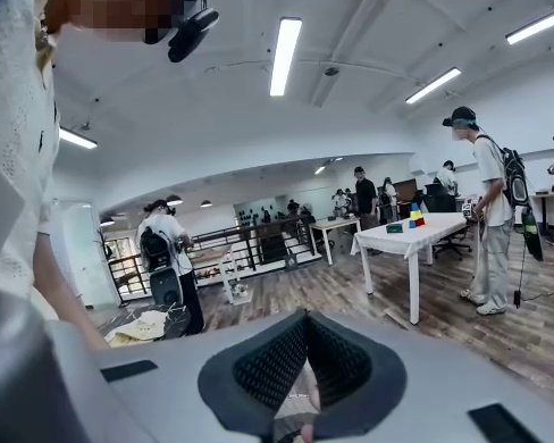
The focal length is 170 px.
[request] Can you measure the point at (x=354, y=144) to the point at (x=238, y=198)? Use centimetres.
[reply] I'd say 414.6 cm.
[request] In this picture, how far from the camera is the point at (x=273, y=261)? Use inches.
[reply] It's about 181.6 in away.
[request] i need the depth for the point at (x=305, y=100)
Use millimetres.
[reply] Approximately 3982 mm.
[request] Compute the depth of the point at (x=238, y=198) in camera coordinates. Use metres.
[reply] I'd say 6.053 m.
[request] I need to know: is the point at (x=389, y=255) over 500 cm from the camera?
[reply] no
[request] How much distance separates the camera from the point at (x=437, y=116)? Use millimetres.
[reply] 3247 mm from the camera.
